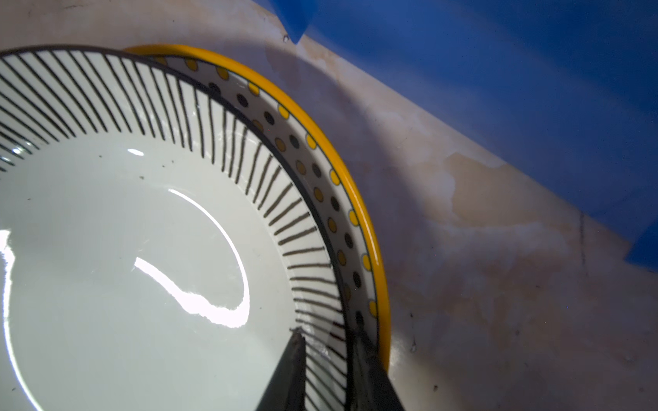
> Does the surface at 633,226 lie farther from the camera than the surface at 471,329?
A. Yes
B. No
B.
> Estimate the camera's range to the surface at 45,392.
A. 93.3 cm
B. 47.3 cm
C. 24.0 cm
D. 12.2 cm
D.
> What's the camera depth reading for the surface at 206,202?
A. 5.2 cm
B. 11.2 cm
B.
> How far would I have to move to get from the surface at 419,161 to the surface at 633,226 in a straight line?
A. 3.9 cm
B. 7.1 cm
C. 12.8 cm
B.
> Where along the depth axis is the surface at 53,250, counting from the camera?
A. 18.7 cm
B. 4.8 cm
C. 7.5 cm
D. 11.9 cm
D.
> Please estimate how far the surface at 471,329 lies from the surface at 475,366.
1.6 cm
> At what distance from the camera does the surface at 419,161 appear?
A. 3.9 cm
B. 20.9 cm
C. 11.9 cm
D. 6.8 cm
C.
